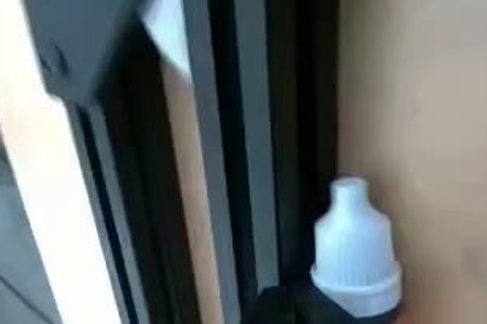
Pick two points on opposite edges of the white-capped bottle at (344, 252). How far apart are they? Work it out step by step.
Actual size ≈ 1.5 cm
Opposite edges: (315, 252), (394, 252)
Size in the image = 394 - 315 = 79 px
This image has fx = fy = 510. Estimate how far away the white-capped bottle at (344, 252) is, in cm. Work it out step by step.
Depth = focal length · actual size / size in the image = 510 · 1.5 / 79 = 9.7 cm
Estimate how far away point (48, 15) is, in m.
0.116
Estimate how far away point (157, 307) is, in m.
0.159
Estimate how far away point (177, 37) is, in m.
0.098
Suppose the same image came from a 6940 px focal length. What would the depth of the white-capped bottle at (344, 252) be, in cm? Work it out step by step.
Depth = focal length · actual size / size in the image = 6940 · 1.5 / 79 = 131.8 cm
